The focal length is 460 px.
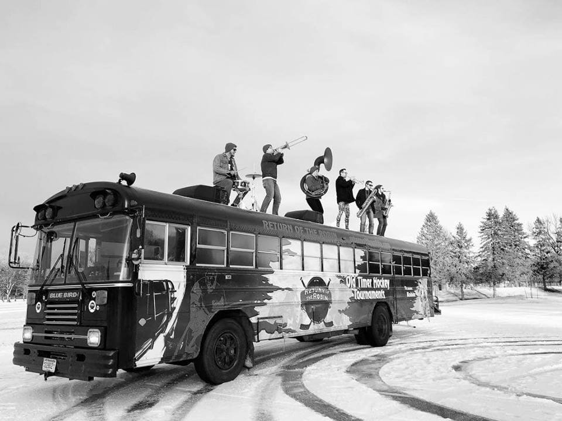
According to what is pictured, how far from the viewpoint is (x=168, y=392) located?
6906 millimetres

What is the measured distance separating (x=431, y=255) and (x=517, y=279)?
1416cm

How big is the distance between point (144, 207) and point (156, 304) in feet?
4.45

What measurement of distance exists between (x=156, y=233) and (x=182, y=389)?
2.48m

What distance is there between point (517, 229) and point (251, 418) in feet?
243

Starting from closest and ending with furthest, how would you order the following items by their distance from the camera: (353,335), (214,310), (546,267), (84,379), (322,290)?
(84,379) → (214,310) → (322,290) → (353,335) → (546,267)

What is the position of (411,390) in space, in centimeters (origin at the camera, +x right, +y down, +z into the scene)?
(190, 262, 669)

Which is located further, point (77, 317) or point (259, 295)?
point (259, 295)

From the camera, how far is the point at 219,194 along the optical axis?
848cm

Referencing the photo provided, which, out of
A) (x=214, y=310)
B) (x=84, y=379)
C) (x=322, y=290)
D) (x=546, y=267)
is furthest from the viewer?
(x=546, y=267)

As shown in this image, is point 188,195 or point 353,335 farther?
point 353,335

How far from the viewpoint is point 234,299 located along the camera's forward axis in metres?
7.75

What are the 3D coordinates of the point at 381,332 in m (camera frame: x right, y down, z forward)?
(2.64, 3.21, 12.09)

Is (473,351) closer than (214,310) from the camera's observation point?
No

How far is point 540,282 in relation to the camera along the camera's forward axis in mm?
66125

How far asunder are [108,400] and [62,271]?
194 cm

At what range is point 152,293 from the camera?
6.37 m

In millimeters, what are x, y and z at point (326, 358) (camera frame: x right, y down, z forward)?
(979, 3196, 9930)

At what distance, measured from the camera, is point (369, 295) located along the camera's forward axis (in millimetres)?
11797

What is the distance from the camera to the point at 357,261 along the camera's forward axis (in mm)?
11648

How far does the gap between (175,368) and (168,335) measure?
9.40 ft

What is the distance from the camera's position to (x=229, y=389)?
7023mm

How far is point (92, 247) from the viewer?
257 inches
